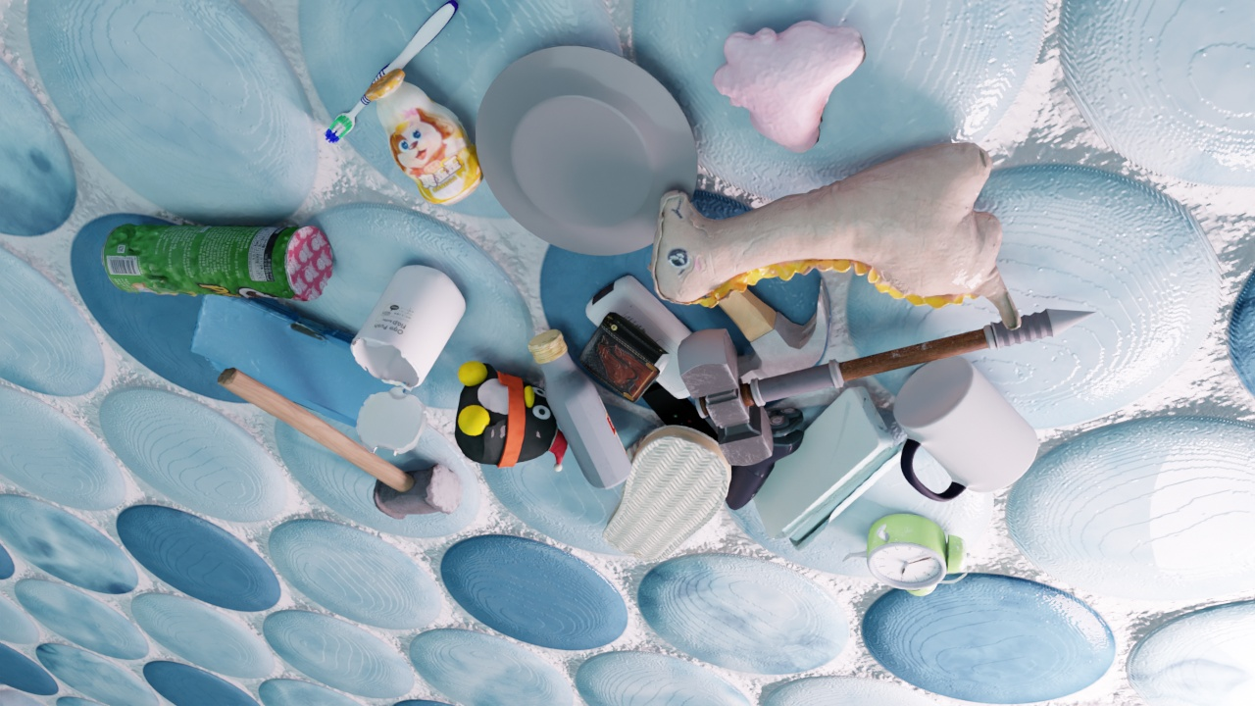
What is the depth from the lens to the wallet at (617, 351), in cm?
83.2
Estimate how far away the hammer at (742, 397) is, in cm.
74.8
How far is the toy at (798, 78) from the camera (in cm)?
63.1
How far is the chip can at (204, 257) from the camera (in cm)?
88.6
